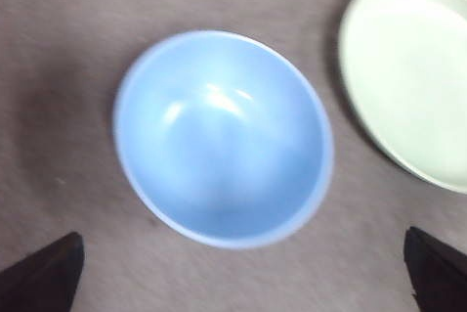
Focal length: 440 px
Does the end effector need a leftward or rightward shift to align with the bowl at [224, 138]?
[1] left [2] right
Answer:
[1]
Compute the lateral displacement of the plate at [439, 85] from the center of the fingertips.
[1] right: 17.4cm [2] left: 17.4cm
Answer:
[1]
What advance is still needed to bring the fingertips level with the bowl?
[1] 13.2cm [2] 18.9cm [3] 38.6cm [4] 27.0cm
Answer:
[2]
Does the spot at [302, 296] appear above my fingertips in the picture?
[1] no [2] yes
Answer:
[1]
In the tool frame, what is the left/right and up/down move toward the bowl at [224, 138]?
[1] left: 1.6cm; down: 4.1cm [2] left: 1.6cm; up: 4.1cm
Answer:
[1]
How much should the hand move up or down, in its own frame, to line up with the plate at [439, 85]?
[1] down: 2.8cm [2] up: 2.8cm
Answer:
[1]
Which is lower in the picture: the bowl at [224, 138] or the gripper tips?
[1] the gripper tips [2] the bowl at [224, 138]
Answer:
[1]
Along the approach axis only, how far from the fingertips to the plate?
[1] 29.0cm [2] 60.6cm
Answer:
[1]
